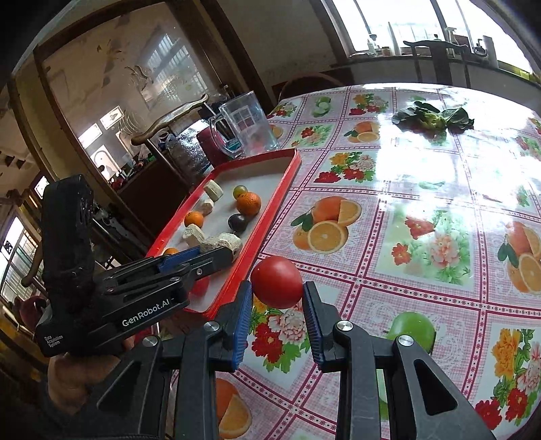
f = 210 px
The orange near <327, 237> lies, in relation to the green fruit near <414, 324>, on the left side of it in the image.
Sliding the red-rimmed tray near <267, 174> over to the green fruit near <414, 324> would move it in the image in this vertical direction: down.
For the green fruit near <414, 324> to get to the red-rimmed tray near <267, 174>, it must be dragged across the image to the left.
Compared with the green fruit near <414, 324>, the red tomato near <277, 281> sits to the left in the photo.
